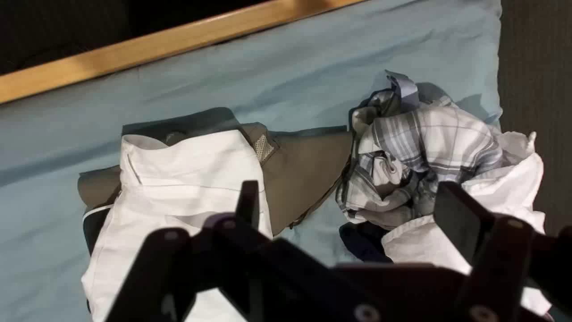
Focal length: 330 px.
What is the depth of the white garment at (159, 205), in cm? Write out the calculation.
True size ≈ 21.3 cm
Endpoints: (99, 235), (256, 157)
Size in pixels = sqrt((256 - 99)^2 + (235 - 157)^2) = 175 px
Depth = focal length * true size / size in pixels = 330 * 21.3 / 175 = 40.2 cm
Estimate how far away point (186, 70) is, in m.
0.42
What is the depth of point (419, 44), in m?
0.48
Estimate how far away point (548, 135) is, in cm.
154.0
